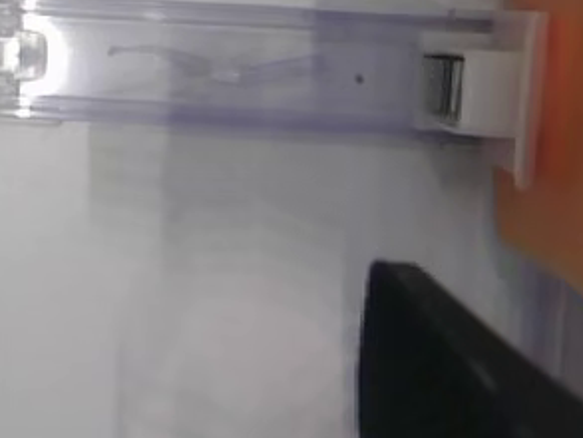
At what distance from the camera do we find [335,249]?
11.08 inches

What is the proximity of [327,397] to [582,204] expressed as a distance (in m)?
0.106

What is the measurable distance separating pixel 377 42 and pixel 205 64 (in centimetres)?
4.7

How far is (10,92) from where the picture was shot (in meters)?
0.264

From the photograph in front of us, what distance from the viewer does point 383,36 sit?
0.269 meters

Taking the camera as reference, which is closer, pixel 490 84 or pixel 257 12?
pixel 490 84

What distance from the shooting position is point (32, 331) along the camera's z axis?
27.9 cm

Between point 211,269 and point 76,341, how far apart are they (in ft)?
0.144

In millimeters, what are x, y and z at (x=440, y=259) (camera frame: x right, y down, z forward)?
(41, 11, 285)

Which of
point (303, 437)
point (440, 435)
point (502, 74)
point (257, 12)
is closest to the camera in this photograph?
point (440, 435)

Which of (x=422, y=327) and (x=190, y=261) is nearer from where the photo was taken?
(x=422, y=327)

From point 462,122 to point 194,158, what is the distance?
7.6 cm

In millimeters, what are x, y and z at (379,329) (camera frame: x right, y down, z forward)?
(9, 12, 114)

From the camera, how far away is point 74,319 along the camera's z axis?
27.9 cm

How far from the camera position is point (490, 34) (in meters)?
0.269

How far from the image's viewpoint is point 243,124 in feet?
0.892

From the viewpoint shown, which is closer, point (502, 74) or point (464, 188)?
point (502, 74)

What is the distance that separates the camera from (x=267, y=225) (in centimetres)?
27.8

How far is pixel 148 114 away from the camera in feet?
0.882

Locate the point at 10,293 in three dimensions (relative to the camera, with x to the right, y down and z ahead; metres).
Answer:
(-0.080, 0.022, 0.276)

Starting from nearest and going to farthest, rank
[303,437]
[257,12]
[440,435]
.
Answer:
[440,435]
[257,12]
[303,437]

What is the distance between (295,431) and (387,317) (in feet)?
0.614

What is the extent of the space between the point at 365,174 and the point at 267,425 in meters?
0.077
